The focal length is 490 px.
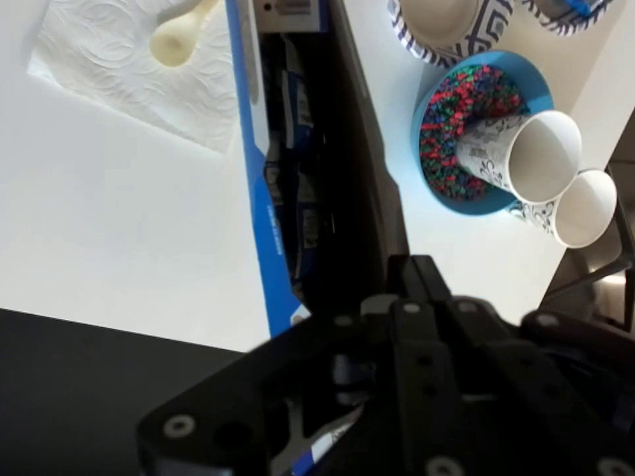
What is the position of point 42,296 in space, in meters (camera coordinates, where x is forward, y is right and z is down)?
(0.471, -0.267, 0.057)

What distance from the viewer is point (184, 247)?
19.91 inches

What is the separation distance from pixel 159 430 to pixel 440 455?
1.87 inches

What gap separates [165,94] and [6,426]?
530mm

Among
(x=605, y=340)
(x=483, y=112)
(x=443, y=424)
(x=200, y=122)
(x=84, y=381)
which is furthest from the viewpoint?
(x=84, y=381)

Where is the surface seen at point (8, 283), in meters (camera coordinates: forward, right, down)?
(0.458, -0.290, 0.043)

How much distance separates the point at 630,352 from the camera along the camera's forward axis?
107 mm

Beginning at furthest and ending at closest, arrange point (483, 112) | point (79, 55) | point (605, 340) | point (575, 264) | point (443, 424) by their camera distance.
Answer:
point (575, 264)
point (483, 112)
point (79, 55)
point (605, 340)
point (443, 424)

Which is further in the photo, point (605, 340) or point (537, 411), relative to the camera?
point (605, 340)

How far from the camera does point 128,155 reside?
46.2 cm

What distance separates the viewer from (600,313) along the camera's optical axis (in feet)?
6.412

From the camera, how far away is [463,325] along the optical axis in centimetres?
11.9

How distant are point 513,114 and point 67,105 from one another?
1.496 feet

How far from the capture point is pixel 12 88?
1.366 feet

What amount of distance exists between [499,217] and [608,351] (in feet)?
1.826

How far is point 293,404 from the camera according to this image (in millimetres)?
103

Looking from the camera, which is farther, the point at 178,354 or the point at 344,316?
the point at 178,354

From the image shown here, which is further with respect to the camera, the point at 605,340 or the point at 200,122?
the point at 200,122

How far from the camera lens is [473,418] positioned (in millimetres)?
88

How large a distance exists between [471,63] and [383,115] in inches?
4.07

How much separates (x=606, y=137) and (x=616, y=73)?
82 mm

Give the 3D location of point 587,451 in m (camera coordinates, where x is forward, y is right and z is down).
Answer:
(0.071, 0.040, 0.032)

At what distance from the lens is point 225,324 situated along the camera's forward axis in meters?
0.547
